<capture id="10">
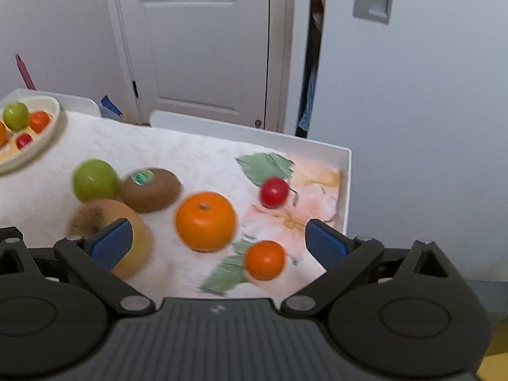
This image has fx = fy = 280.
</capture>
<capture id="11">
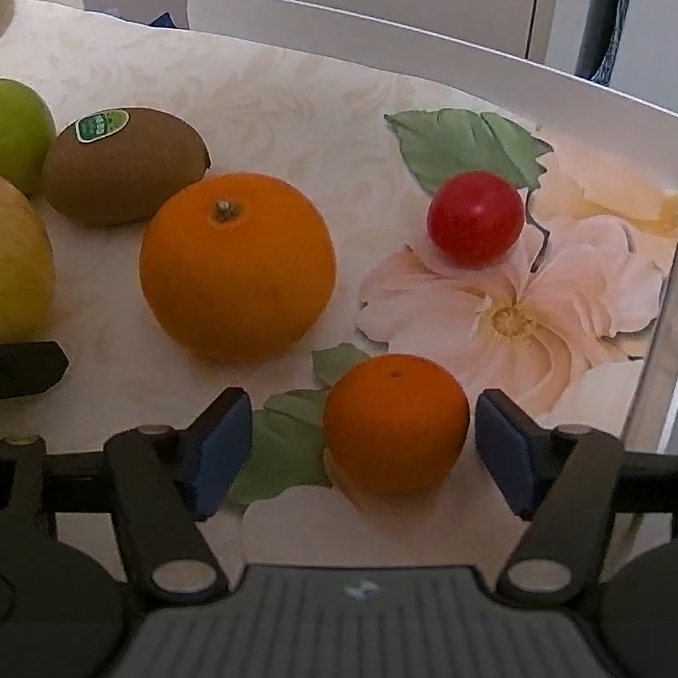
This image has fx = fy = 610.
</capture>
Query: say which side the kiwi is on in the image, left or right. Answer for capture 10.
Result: left
